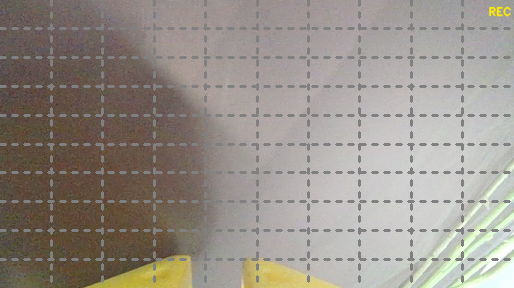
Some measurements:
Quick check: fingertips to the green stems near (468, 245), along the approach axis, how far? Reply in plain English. Approx. 144 mm.
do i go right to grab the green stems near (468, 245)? Yes
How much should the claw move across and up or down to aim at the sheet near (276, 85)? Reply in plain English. 13 mm right and 48 mm up, then it's aligned.
